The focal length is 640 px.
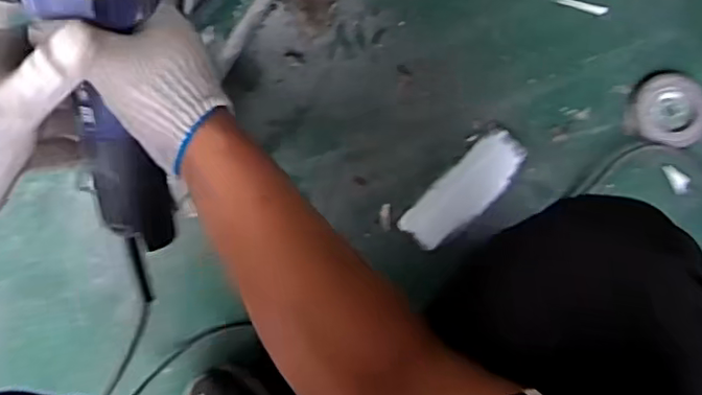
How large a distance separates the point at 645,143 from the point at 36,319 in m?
0.794

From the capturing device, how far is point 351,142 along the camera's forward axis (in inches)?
32.12

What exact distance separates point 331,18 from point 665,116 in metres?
0.449

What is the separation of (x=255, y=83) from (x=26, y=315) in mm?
401

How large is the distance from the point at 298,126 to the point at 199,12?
0.617 ft

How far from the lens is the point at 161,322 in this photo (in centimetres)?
82.5

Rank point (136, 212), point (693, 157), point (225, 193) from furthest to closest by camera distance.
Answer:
1. point (693, 157)
2. point (136, 212)
3. point (225, 193)

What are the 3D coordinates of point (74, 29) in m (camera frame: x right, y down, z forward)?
(-0.159, -0.098, 0.381)

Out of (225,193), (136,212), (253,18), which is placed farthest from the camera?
(253,18)

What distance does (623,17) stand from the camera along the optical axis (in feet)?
2.634

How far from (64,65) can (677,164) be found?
27.34 inches

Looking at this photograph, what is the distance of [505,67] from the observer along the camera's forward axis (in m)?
0.815

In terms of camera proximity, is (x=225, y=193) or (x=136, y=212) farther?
(x=136, y=212)

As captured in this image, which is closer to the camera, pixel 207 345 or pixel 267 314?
pixel 267 314

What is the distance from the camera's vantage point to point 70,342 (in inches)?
32.88

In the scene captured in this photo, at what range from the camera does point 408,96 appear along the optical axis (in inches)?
32.50

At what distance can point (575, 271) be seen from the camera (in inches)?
16.20

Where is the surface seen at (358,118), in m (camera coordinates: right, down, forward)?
(0.011, -0.102, 0.818)

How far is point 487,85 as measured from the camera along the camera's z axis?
0.814 meters

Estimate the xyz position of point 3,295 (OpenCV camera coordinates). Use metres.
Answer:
(-0.427, 0.119, 0.849)

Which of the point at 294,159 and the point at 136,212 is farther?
the point at 294,159

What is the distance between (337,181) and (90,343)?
36.1 centimetres

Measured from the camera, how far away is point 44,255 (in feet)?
2.804
